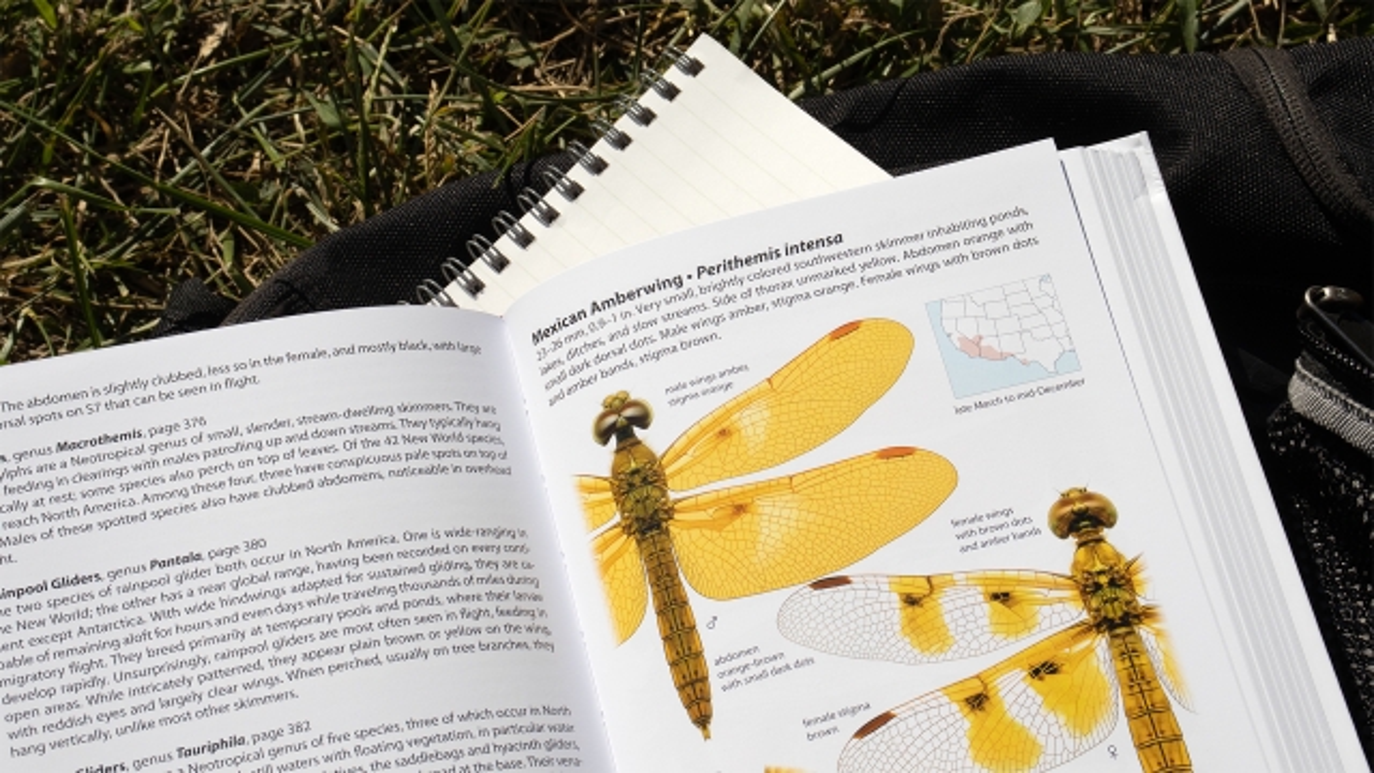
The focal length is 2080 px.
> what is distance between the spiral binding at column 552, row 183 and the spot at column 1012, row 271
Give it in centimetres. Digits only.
12.3
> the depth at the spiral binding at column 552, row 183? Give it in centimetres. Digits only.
53.7
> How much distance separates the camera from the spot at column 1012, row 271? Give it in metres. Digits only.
0.493
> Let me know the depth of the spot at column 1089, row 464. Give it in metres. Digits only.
0.485
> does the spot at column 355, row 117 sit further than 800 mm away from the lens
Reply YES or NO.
NO.
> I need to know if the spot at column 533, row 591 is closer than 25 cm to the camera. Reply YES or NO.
NO.
